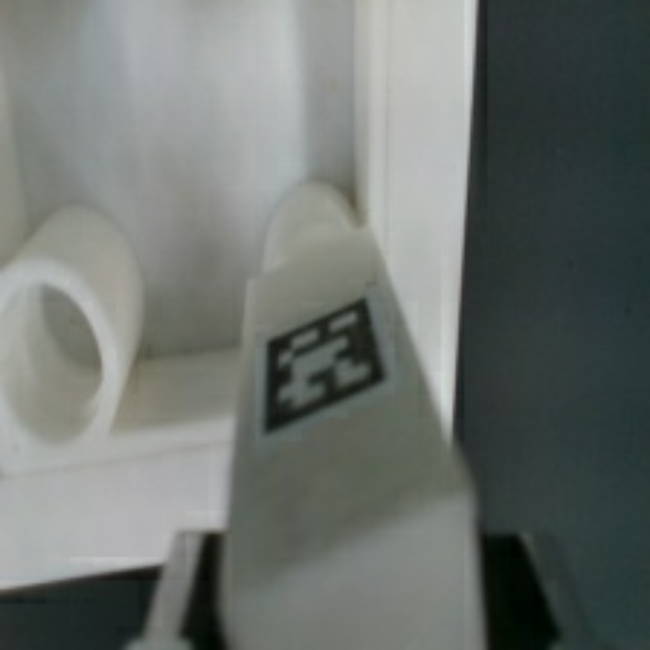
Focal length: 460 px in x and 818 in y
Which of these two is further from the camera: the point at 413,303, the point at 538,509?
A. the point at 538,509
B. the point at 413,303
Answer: A.
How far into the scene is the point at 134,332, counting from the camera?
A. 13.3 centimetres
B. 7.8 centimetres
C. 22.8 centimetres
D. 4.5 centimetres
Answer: A.
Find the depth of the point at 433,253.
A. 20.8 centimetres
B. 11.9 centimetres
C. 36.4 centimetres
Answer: B.
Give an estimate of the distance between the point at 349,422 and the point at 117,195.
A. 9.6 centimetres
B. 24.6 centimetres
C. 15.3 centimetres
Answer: A.
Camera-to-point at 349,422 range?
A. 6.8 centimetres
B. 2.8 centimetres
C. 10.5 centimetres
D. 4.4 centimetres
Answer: A.
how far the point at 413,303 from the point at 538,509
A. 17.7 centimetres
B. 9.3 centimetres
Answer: B.
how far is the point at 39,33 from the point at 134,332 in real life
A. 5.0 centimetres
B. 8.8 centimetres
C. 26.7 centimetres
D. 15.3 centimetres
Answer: A.
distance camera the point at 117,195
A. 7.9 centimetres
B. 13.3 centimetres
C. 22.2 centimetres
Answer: B.
